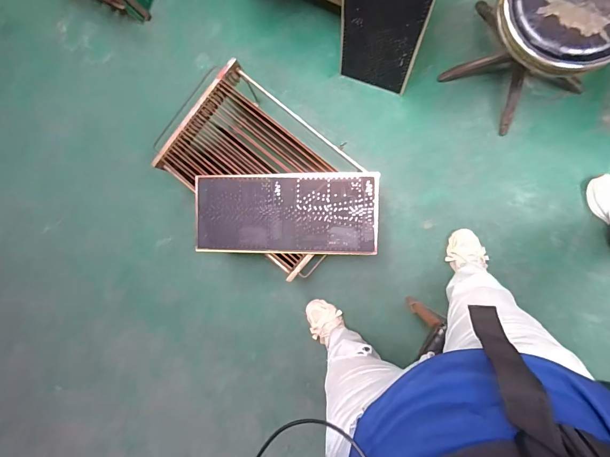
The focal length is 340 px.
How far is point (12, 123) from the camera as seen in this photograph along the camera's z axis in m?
1.272

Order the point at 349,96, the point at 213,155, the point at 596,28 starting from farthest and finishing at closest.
the point at 349,96 > the point at 213,155 > the point at 596,28

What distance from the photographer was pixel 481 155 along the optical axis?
3.660 feet

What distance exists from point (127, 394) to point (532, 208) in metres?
1.623

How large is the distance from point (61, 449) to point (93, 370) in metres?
0.321

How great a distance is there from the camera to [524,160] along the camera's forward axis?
1102mm

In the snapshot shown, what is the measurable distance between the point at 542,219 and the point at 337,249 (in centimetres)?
69.0

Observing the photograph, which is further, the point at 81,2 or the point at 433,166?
the point at 81,2

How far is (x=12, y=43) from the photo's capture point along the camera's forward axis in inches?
55.57

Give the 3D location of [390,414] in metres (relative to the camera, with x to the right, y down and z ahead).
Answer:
(0.082, 0.178, 0.331)

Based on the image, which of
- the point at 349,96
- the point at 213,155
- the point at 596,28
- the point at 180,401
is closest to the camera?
the point at 596,28

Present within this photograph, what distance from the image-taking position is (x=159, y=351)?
52.33 inches

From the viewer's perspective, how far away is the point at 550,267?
1.099 m

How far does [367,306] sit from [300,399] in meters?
0.423

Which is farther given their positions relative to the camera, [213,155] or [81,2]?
[81,2]

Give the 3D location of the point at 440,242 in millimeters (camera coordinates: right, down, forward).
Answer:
(447, 45, 1139)

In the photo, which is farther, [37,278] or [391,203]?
[37,278]

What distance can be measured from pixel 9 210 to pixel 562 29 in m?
1.762

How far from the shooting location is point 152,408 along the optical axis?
1.329 metres

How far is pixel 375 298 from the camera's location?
3.810 ft

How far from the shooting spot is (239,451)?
46.66 inches

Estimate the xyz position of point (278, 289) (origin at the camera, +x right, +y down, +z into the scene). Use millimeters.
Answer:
(-93, 214, 1207)

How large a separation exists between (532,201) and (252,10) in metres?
1.143
